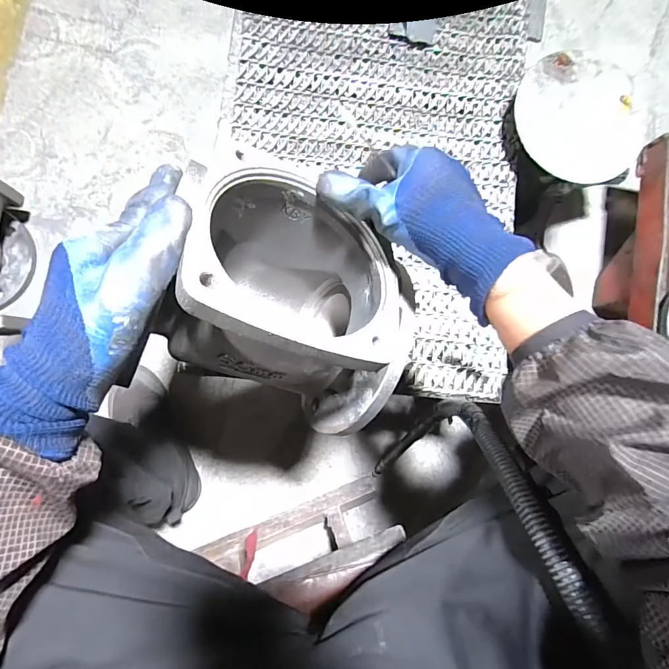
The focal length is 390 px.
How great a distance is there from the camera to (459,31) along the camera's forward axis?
52.7 cm

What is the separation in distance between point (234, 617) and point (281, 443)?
0.35m

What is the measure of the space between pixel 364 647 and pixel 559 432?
0.23 meters

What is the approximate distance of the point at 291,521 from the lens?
2.026 feet

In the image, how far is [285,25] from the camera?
50.9 cm

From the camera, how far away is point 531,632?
27.2 centimetres

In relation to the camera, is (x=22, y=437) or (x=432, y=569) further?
(x=432, y=569)

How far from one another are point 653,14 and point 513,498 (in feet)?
3.33

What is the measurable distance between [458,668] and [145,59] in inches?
37.16

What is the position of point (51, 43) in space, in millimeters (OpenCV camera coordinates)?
(-493, -506, 683)

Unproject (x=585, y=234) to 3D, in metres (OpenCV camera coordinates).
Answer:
(0.473, -0.189, 0.740)

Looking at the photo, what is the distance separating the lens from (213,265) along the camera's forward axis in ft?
0.73

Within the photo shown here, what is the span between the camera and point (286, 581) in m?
0.42

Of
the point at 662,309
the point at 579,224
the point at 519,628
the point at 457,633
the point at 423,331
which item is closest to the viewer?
the point at 519,628

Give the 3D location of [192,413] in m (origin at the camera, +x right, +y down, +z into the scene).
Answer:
(-0.231, 0.129, 0.639)

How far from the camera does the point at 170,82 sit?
69.4cm

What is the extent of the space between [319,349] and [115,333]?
110mm

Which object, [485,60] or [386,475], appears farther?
[386,475]

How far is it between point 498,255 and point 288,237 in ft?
0.61

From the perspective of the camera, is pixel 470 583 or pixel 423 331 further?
pixel 423 331

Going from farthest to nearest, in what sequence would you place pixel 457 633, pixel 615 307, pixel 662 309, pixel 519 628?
pixel 615 307 > pixel 662 309 > pixel 457 633 > pixel 519 628

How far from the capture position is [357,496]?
624 millimetres

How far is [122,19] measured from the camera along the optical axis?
701 millimetres
